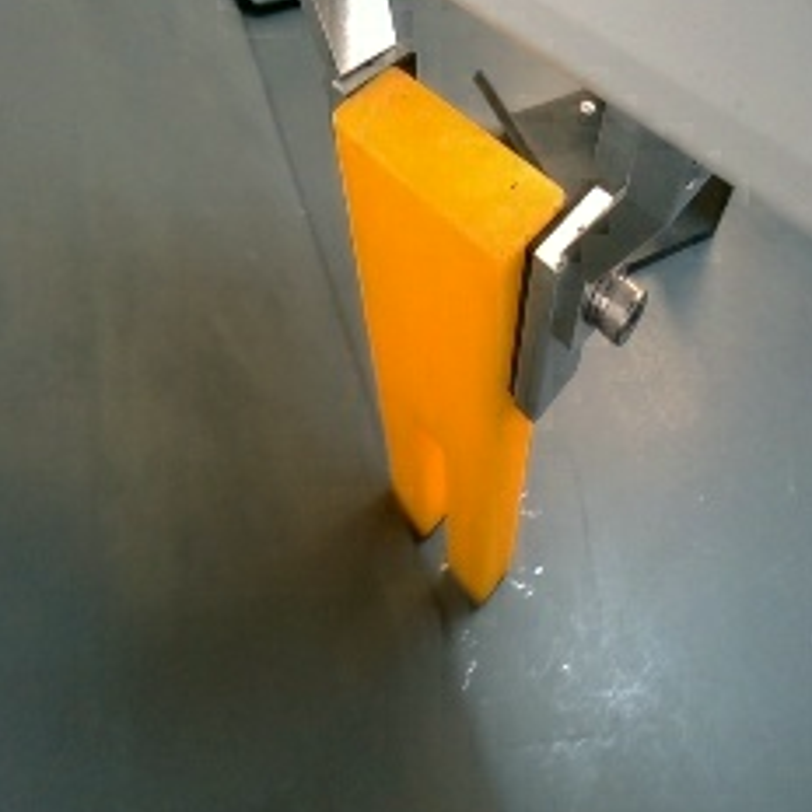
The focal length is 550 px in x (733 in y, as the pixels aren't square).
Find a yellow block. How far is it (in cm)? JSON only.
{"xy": [446, 218], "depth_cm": 11.1}
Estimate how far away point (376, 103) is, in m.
0.126
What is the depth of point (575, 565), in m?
0.238
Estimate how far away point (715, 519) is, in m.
0.247
